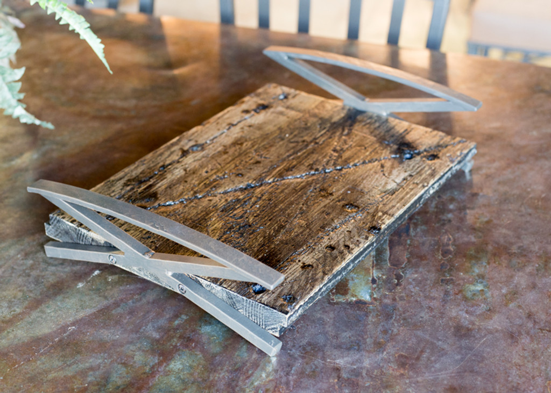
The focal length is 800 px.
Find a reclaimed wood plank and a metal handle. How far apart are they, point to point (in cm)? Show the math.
Reclaimed wood plank: at (284, 190), depth ≈ 85.1 cm
Metal handle: at (157, 226), depth ≈ 72.2 cm
Gap across the image ≈ 12.1 cm
Depth gap = 85.1 − 72.2 = 12.9 cm
Straight-line distance = √(gap across the image² + depth gap²) = √(12.1² + 12.9²) = 17.7 cm
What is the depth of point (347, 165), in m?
0.888
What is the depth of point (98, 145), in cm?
103.5
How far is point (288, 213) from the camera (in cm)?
81.4
